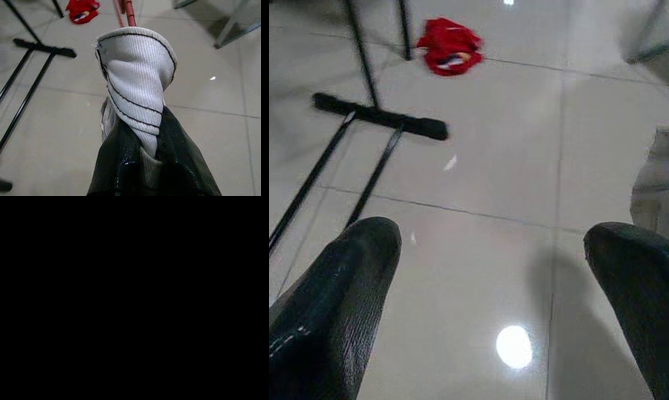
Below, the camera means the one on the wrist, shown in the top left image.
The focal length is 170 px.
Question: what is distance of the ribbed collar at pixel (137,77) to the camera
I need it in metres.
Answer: 0.065 m

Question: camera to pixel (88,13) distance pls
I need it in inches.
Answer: 39.4 in

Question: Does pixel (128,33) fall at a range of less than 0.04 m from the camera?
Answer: nope

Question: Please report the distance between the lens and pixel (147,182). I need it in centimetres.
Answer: 6.0 cm

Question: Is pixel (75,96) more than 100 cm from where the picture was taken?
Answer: nope

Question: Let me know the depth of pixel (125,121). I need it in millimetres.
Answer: 63 mm

